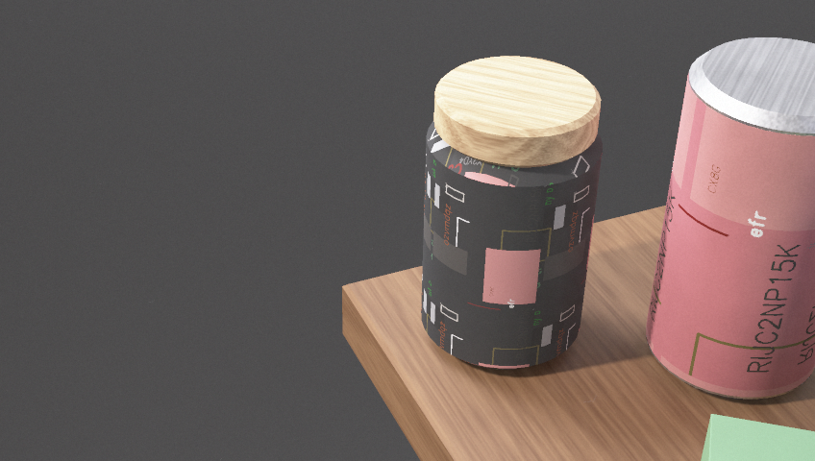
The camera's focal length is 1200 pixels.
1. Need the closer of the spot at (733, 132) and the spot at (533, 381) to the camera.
The spot at (733, 132)
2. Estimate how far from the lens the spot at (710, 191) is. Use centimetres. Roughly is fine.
41 centimeters
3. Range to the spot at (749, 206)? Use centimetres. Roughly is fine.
40 centimeters
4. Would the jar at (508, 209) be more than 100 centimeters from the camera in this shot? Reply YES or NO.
NO
